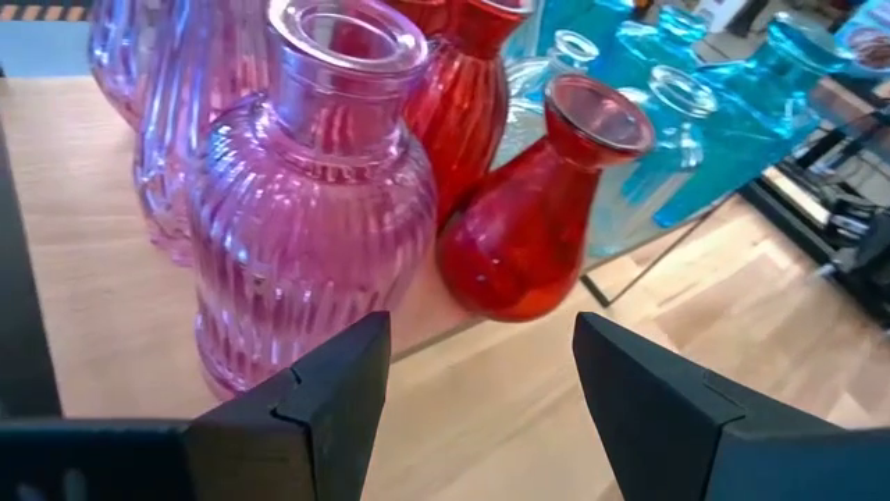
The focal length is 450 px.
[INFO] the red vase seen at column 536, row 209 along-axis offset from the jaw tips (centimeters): 7.3
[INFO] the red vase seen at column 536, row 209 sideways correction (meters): 0.024 right
